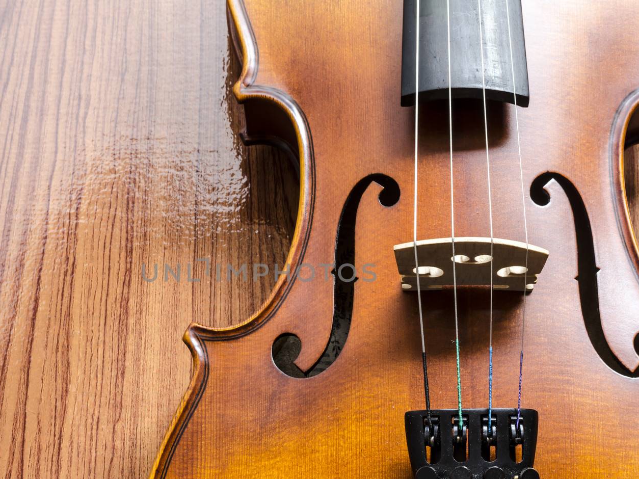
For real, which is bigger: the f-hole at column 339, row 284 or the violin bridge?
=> The f-hole wins.
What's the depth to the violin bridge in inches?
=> That's 11.3 inches.
